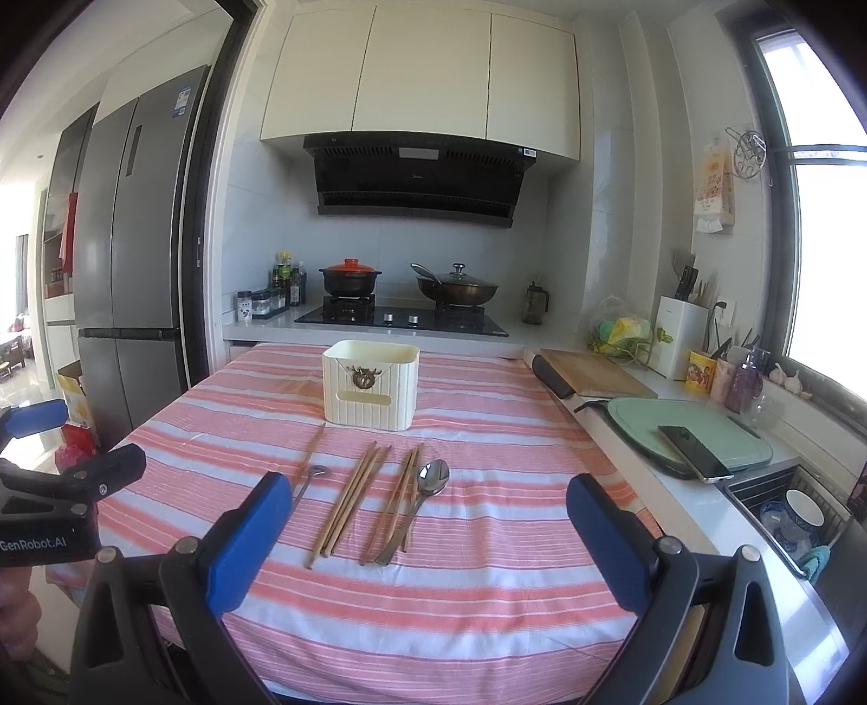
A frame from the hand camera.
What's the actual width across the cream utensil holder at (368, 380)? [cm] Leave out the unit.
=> 16.3
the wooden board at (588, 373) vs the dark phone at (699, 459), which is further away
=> wooden board
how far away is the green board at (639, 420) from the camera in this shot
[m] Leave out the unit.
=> 0.510
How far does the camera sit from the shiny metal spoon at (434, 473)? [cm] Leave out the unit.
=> 44.5
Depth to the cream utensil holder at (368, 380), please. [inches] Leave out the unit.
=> 21.6
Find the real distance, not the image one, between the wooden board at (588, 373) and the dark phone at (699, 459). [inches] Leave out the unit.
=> 15.7
